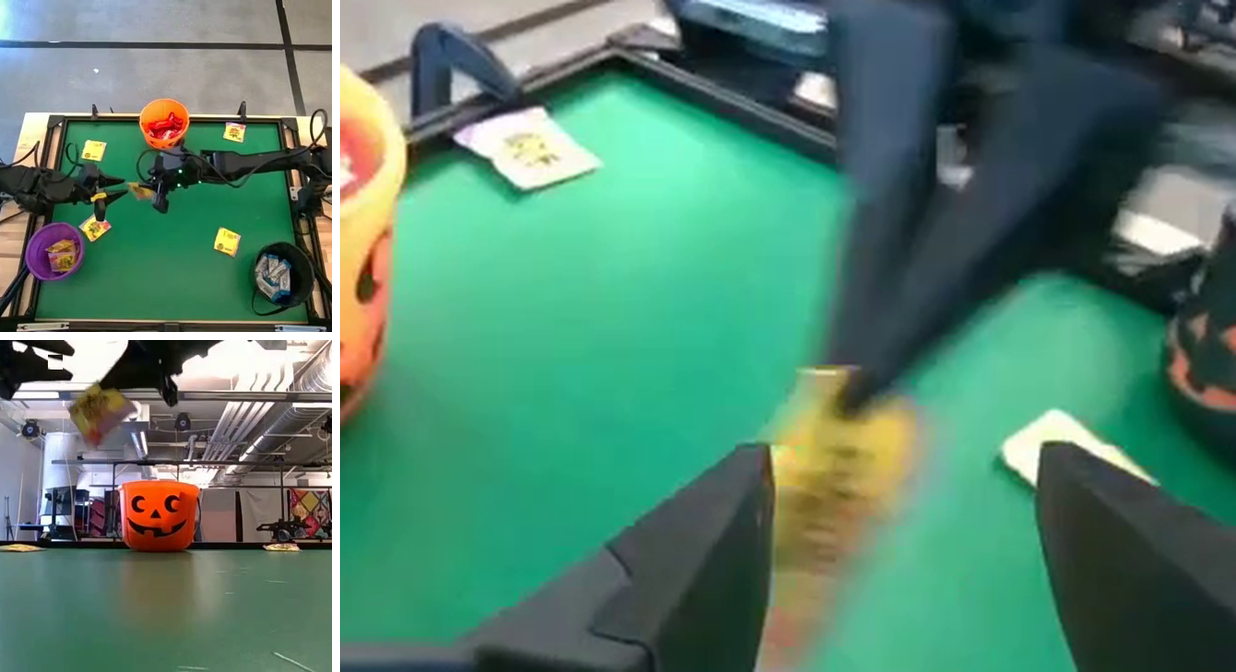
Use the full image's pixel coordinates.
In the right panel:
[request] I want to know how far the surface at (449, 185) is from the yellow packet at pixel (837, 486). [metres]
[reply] 0.474 metres.
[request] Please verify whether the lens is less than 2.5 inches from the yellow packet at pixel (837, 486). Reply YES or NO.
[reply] NO.
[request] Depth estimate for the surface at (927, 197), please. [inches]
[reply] 6.4 inches.
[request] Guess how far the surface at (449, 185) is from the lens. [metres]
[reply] 0.550 metres.
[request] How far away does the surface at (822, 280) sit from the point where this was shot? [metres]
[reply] 0.572 metres.
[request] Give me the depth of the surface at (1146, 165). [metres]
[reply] 0.156 metres.
